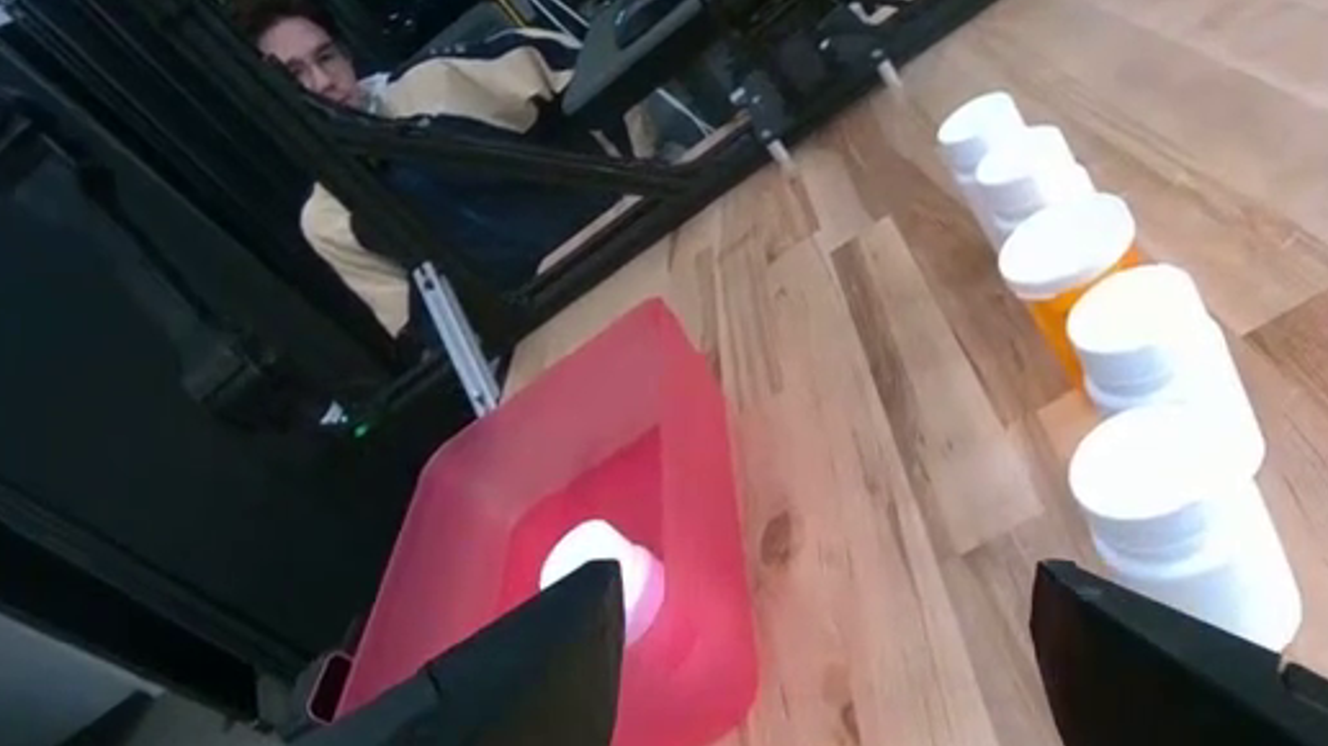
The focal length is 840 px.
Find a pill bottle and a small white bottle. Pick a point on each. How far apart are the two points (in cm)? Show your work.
Pill bottle: at (1030, 173), depth ≈ 31.9 cm
Small white bottle: at (1143, 333), depth ≈ 22.9 cm
Offset across the image ≈ 7.4 cm
Depth offset = 31.9 - 22.9 = 9.0 cm
Distance = √(offset across the image² + depth offset²) = √(7.4² + 9.0²) = 11.7 cm
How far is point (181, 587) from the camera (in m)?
2.013
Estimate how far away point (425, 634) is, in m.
0.428
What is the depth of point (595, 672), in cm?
9.2
